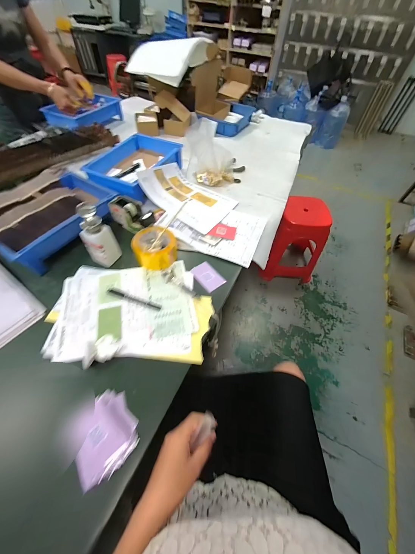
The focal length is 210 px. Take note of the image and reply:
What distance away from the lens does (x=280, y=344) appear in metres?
1.203

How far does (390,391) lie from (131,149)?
1.610 metres

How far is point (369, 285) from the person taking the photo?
4.446 ft

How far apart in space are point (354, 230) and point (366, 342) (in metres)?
1.030

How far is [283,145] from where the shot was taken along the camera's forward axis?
100.0cm

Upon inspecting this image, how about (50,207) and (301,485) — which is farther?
(50,207)

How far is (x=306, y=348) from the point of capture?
117.9 centimetres

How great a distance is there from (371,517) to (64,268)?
1.376 meters

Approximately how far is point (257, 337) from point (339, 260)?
2.839 ft

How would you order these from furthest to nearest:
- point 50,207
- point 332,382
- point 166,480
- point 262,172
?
point 332,382, point 262,172, point 50,207, point 166,480

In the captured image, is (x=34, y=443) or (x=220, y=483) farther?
(x=34, y=443)

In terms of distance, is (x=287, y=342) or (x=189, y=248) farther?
(x=287, y=342)

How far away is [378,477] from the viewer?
2.907ft

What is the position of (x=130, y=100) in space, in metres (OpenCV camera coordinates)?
(-0.385, -0.880, 1.073)

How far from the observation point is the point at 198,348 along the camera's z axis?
452 mm

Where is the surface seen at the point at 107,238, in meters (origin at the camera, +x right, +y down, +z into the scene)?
(-0.242, -0.092, 0.519)

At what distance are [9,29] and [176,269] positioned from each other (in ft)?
3.903

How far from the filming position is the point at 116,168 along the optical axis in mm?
770

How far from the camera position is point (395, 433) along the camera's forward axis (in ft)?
3.151

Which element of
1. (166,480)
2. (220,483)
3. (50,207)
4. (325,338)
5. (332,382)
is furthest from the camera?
(325,338)

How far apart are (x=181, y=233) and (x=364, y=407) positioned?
118.1cm

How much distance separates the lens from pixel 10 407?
0.502 m

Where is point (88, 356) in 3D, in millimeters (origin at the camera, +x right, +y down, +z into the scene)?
(-222, 149, 400)
